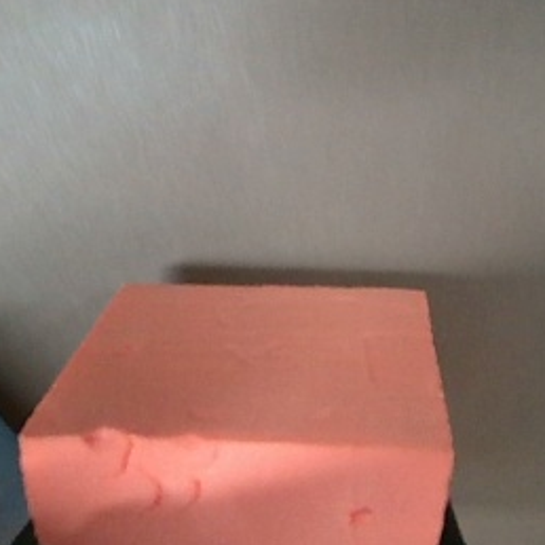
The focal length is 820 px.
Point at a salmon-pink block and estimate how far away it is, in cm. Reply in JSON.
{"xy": [239, 448], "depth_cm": 11.4}
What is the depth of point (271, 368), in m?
0.134
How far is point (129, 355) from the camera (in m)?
0.136
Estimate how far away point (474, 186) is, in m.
0.174
